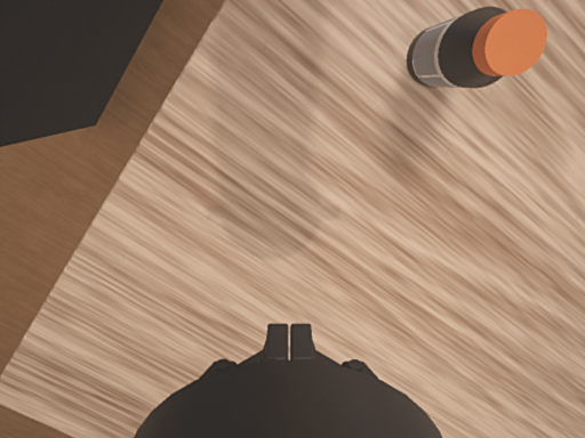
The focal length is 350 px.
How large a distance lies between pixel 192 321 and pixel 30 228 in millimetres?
1264

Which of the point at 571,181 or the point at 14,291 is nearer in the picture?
the point at 571,181

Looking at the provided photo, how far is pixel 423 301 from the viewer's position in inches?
14.01

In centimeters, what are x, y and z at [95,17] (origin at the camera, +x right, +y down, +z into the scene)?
(-44.4, -45.4, 78.0)

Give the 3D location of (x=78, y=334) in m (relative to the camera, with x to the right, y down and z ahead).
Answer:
(-0.230, 0.124, 0.371)

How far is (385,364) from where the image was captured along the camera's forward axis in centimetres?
38.7

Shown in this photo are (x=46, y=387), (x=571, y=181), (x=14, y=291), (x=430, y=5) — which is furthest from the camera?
(x=14, y=291)

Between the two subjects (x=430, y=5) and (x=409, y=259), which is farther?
(x=409, y=259)

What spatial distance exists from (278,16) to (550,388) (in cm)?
48.6

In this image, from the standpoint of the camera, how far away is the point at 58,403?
0.409 m

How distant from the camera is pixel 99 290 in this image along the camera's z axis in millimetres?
351

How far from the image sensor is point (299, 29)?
10.39 inches

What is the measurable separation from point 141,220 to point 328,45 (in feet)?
0.734

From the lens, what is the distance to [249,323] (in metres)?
0.366

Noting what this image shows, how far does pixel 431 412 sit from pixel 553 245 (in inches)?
9.34

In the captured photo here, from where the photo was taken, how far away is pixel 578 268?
0.341 m

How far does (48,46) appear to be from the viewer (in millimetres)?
703
